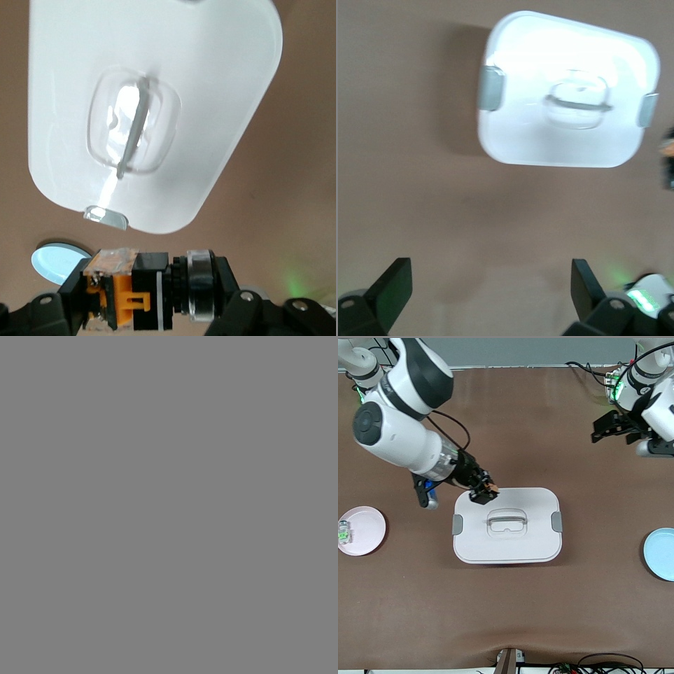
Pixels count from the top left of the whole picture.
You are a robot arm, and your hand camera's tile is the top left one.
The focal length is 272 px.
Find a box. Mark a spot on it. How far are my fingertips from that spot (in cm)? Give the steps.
Where the fingertips would meet: at (153, 267), depth ≈ 16.4 cm
Box: at (211, 84), depth ≈ 27.1 cm
Forward = object depth - fingertip depth = 27.1 - 16.4 = 10.7 cm
Right of the fingertips ≈ 5.2 cm
Down from the fingertips ≈ -14.5 cm
Distance = sqrt(forward^2 + right^2 + down^2) = sqrt(10.7^2 + 5.2^2 + (-14.5)^2) = 18.8 cm
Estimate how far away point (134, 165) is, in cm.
33.9
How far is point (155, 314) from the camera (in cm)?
12.4
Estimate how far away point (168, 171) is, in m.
0.340
